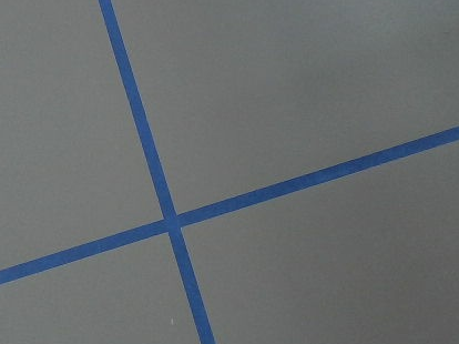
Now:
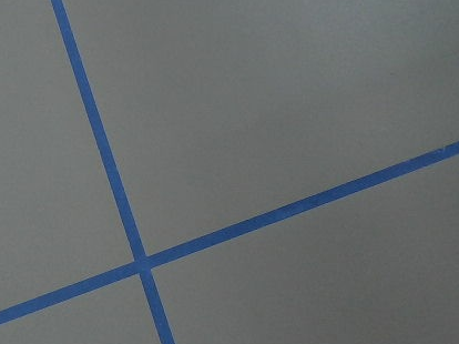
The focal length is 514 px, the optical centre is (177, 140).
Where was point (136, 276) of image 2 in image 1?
[165, 235]
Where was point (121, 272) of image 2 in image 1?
[149, 229]
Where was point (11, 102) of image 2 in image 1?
[35, 44]
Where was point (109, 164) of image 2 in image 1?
[139, 115]
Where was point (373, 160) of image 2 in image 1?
[423, 123]
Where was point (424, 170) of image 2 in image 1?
out of view
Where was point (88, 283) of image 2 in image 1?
[113, 239]
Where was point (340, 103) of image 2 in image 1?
[390, 62]
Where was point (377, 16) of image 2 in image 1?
out of view
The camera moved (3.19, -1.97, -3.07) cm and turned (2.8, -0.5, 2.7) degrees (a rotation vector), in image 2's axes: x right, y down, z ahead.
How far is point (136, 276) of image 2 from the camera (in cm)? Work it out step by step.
Same point in image 1: (165, 235)
Lens distortion: small
Corrected for the turn = (165, 235) rotated by (-2.8, 0.5, -2.7) degrees = (175, 262)
Disparity in x = 175 - 136 = 39 px
Pixels from centre = 175 - 177 = -2 px
Depth = (focal length * move right - pixels from centre * move ahead) / disparity = (514 * 3.19 - (-2) * (-3.07)) / 39 = (1639.66 - 6.14) / 39 = 1633.52 / 39 = 41.9 cm
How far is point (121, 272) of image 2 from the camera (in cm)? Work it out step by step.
Same point in image 1: (149, 229)
Lens distortion: small
Corrected for the turn = (149, 229) rotated by (-2.8, 0.5, -2.7) degrees = (158, 256)
Disparity in x = 158 - 121 = 37 px
Pixels from centre = 158 - 177 = -19 px
Depth = (focal length * move right - pixels from centre * move ahead) / disparity = (514 * 3.19 - (-19) * (-3.07)) / 37 = (1639.66 - 58.33) / 37 = 1581.33 / 37 = 42.7 cm
